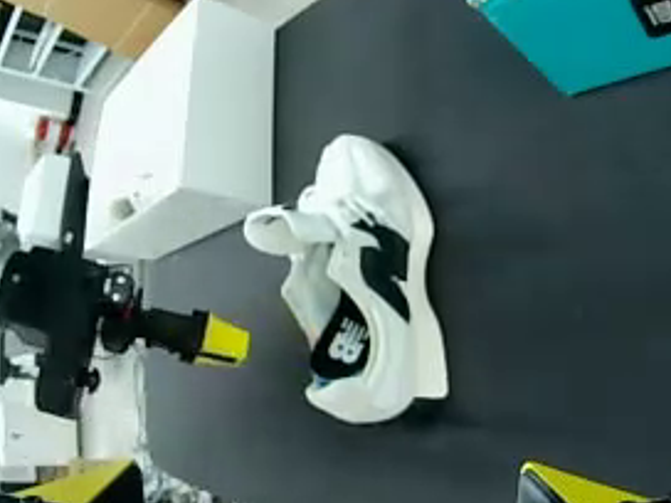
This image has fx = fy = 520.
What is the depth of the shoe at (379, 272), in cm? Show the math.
True size ≈ 13.6 cm
Opposite edges: (290, 306), (429, 254)
Size in the image = √((429 - 290)² + (306 - 254)²) = 148 px
Depth = focal length · true size / size in the image = 520 · 13.6 / 148 = 47.8 cm
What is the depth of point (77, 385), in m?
0.325
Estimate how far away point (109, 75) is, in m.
4.288
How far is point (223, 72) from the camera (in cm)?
65.2
